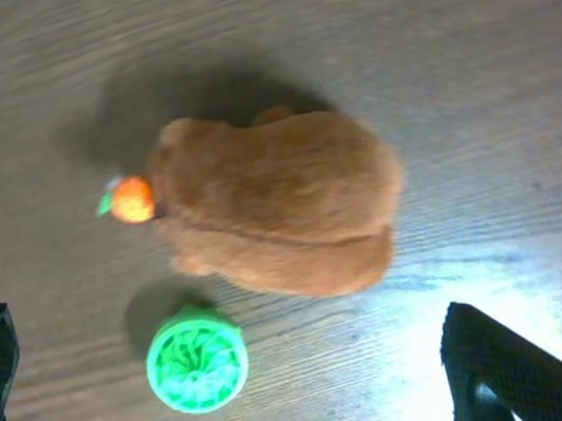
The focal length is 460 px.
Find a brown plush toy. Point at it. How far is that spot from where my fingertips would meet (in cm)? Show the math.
Where the fingertips would meet: at (215, 332), depth ≈ 9.5 cm
Brown plush toy: at (280, 190), depth ≈ 17.1 cm
Forward = object depth − fingertip depth = 17.1 − 9.5 = 7.6 cm
Right of the fingertips ≈ 2.4 cm
Down from the fingertips ≈ -2.4 cm
Straight-line distance = √(forward² + right² + down²) = √(7.6² + 2.4² + (-2.4)²) = 8.3 cm
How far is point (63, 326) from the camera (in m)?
0.26
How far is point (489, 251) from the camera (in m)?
0.26
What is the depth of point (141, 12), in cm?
25.0
